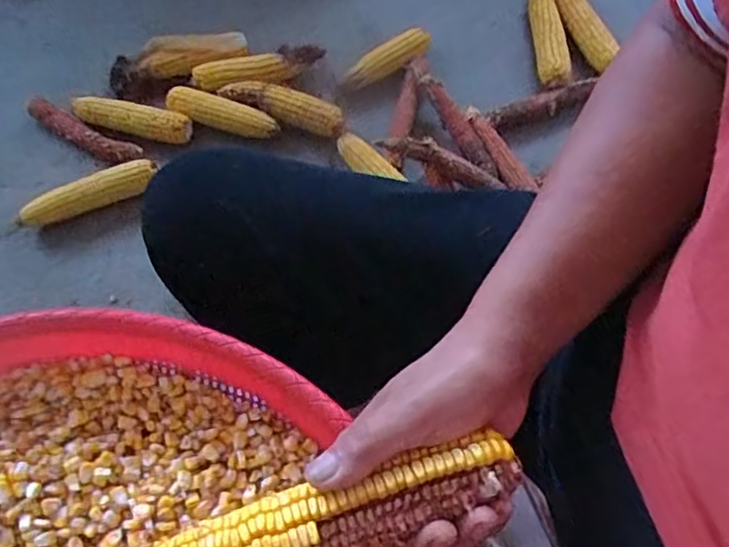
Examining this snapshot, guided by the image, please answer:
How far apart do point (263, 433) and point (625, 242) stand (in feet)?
0.80

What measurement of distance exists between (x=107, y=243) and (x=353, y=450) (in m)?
0.70

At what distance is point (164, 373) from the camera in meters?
0.40

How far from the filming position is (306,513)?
0.28 m

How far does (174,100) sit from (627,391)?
811 mm

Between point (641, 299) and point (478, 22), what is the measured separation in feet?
2.80

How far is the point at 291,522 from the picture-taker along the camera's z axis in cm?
27.8

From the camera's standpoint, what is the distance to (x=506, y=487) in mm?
298

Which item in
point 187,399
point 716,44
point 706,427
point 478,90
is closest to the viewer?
point 706,427

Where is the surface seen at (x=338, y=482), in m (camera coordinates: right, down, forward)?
(-0.012, 0.097, 0.281)

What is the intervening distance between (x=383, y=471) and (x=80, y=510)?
0.20 metres

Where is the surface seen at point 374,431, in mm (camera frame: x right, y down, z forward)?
(4, 74, 286)

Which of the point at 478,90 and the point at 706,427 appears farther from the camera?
the point at 478,90

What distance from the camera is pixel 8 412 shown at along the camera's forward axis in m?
0.39

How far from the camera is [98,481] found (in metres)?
0.36

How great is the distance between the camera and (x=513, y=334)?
12.32 inches

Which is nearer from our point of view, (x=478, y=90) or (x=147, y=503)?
(x=147, y=503)

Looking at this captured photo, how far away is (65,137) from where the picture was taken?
0.93m

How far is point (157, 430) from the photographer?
1.278ft

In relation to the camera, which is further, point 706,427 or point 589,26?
point 589,26

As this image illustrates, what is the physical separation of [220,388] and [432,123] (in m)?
0.66

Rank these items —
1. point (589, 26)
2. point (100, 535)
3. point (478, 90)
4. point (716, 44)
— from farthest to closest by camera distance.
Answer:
point (478, 90)
point (589, 26)
point (100, 535)
point (716, 44)

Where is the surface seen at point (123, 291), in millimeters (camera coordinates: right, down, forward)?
(-350, 27, 858)
